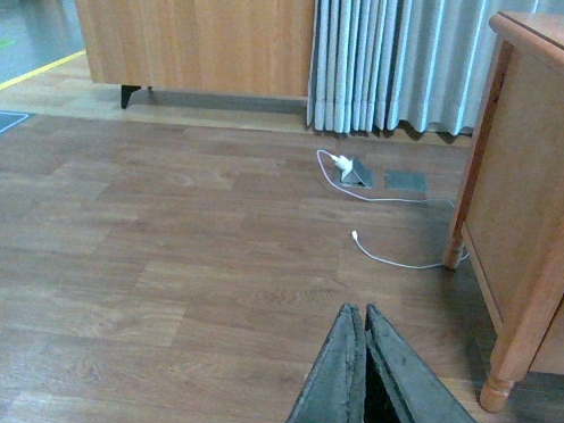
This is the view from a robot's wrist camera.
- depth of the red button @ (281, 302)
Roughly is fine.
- No red button in view
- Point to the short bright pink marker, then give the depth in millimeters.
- Not in this picture
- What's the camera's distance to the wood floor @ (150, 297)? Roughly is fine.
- 908 mm
